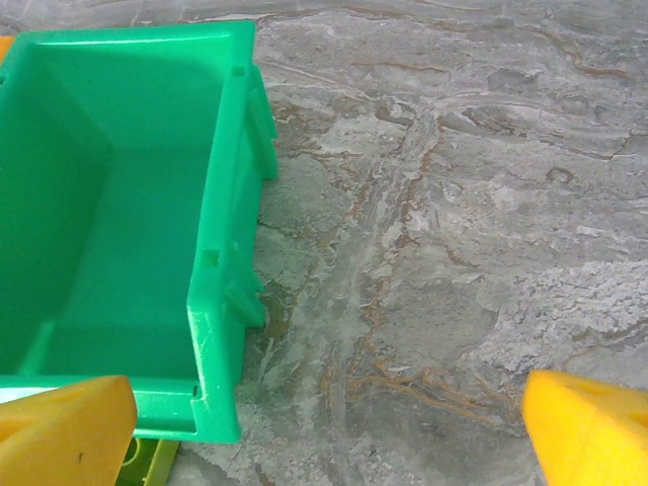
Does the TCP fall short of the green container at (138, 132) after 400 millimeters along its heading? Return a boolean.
False

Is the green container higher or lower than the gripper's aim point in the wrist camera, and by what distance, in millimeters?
Up: 31 millimeters.

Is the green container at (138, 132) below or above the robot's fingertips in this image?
Above.

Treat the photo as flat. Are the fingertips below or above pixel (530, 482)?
Above.

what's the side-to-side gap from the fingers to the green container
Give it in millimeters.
Left: 115 millimeters.

